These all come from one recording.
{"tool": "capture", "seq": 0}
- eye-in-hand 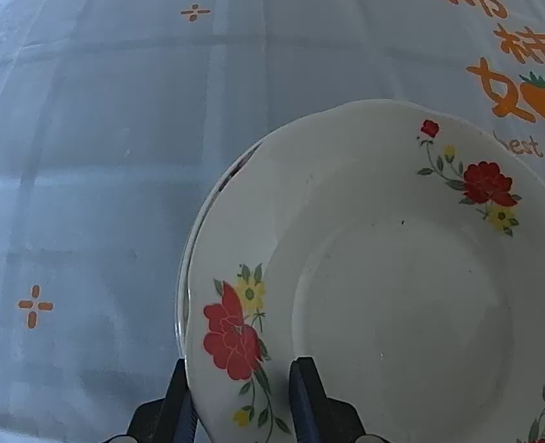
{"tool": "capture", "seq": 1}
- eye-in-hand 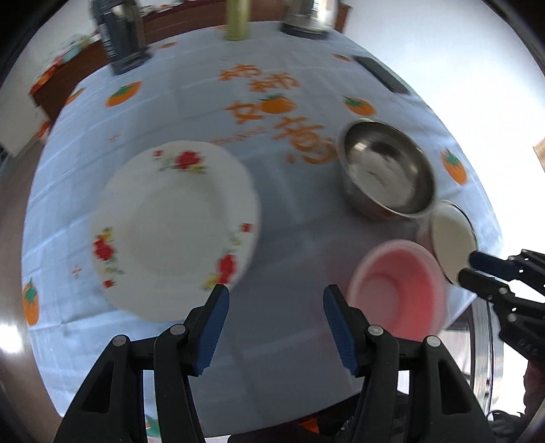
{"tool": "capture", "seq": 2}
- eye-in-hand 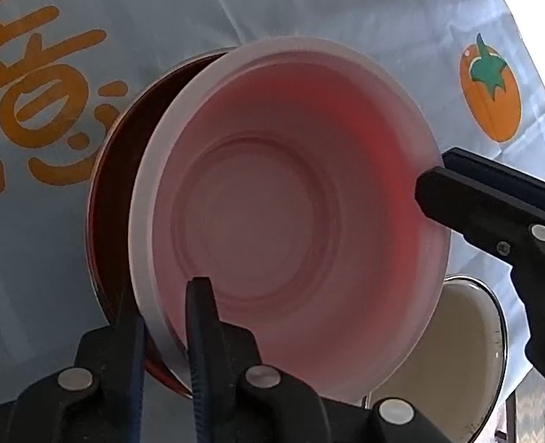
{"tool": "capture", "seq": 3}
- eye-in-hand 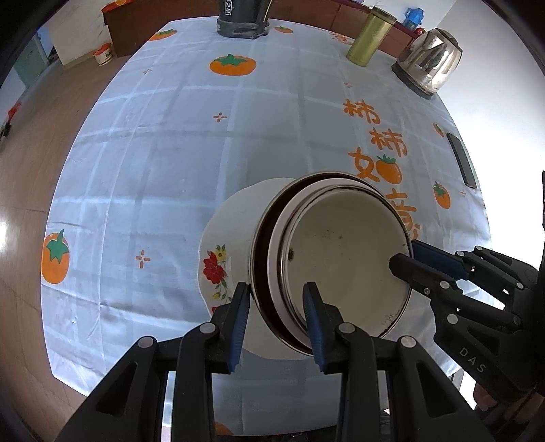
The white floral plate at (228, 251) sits 19.6 centimetres from the camera.
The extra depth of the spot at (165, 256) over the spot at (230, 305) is 11.8 centimetres.
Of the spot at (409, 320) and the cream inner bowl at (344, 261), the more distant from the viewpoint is the spot at (409, 320).
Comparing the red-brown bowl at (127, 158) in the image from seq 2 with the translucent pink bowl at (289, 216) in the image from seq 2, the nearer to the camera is the red-brown bowl.
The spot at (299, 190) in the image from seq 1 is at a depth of 23.3 centimetres.
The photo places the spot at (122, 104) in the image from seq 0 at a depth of 21.6 centimetres.
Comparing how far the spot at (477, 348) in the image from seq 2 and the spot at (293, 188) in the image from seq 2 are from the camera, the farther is the spot at (477, 348) in the image from seq 2.
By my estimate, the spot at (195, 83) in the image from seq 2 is 11.5 centimetres from the camera.
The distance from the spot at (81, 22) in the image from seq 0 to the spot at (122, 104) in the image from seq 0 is 10.6 centimetres.
